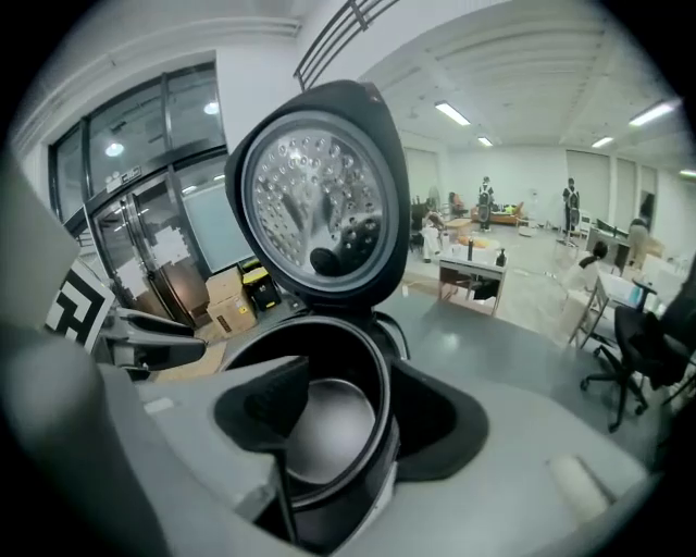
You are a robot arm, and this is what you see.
[INFO] farther target (the surface at (x=435, y=147), the surface at (x=449, y=280)): the surface at (x=435, y=147)
[INFO] the surface at (x=227, y=249) / the surface at (x=435, y=147) distance: 6.32 m
[INFO] distance camera to the surface at (x=485, y=177): 3.87 m
